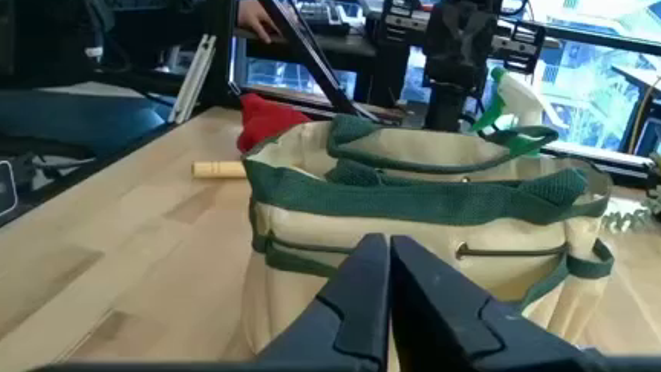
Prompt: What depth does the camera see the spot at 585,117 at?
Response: 3358 millimetres

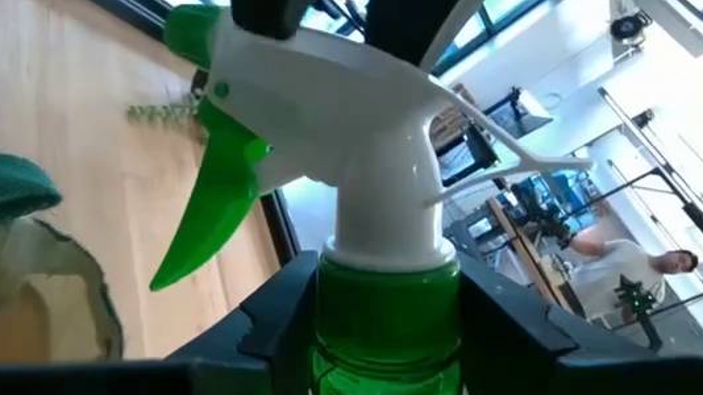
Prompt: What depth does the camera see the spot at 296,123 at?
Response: 89 millimetres

